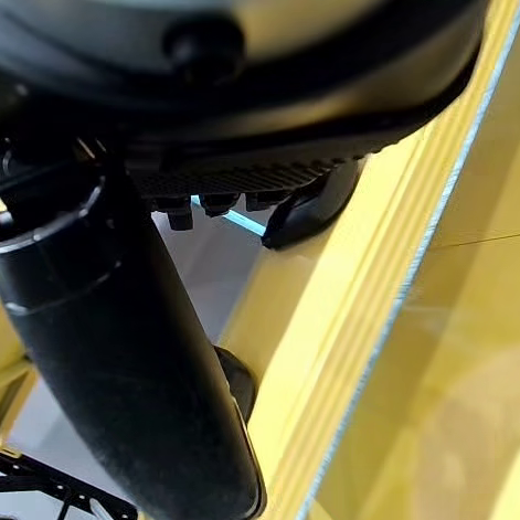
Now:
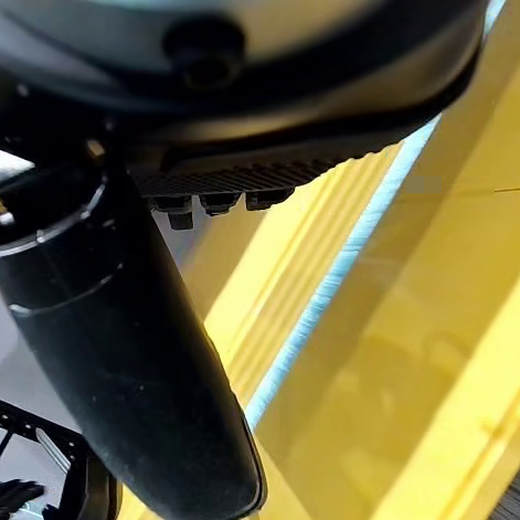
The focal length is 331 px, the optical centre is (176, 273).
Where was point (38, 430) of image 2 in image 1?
[92, 500]
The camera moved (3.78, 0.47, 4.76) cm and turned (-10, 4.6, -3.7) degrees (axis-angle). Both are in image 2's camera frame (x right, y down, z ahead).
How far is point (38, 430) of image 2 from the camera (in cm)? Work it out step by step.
Match in image 1: (92, 500)
Lens distortion: small
Without the rotation = (92, 500) rotated by (10, -4.6, 3.7) degrees = (61, 422)
Parallax in x = 61 − 38 = 23 px
Pixels from centre = 61 − 176 = -115 px
Depth = (focal length × move right − pixels from centre × move ahead) ÷ parallax = (331 × 3.78 − (-115) × 4.76) ÷ 23 = (1251.18 − (-547.4)) ÷ 23 = 1798.58 ÷ 23 = 78.2 cm
